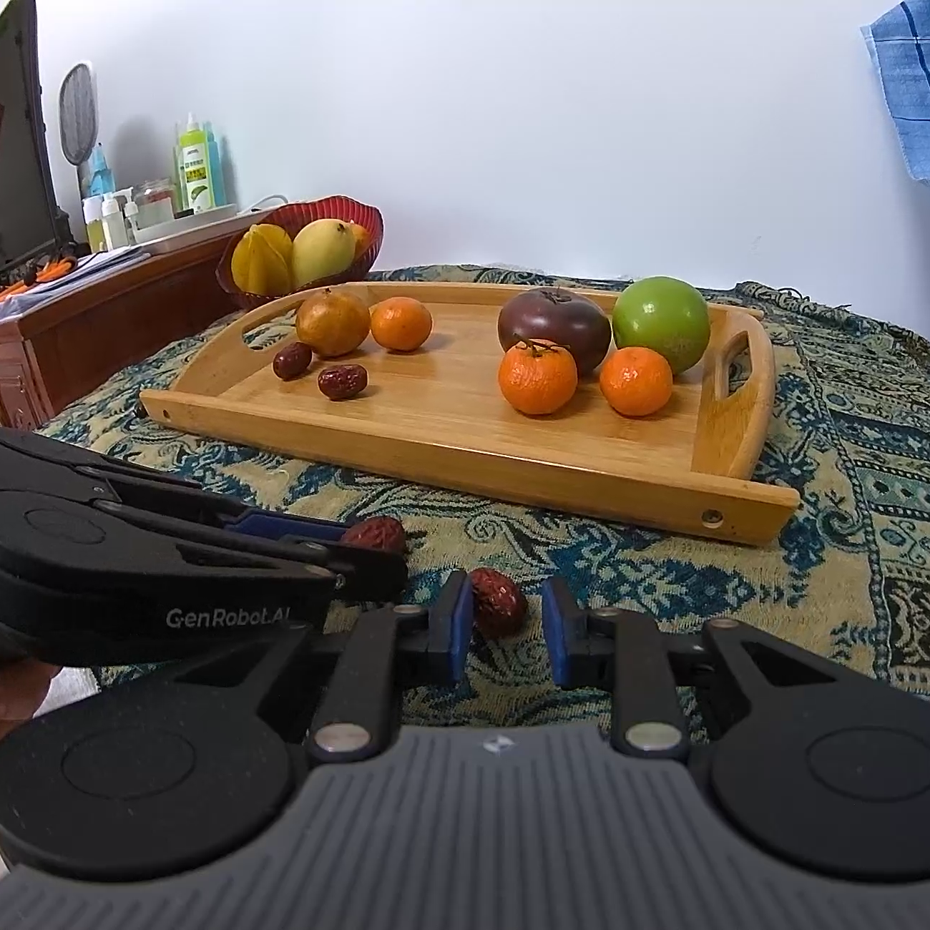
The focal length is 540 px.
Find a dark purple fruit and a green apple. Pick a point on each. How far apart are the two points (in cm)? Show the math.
Dark purple fruit: pixel (556, 315), depth: about 28.6 cm
Green apple: pixel (663, 315), depth: about 27.4 cm
Offset across the image: about 5.8 cm
Depth offset = 28.6 - 27.4 = 1.2 cm
Distance = sqrt(offset across the image^2 + depth offset^2) = sqrt(5.8^2 + 1.2^2) = 5.9 cm
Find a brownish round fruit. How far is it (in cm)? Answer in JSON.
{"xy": [333, 321], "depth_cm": 34.0}
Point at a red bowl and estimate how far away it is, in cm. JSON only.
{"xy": [365, 214], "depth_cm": 62.2}
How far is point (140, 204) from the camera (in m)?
0.670
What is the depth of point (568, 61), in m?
0.550
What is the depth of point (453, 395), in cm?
29.8
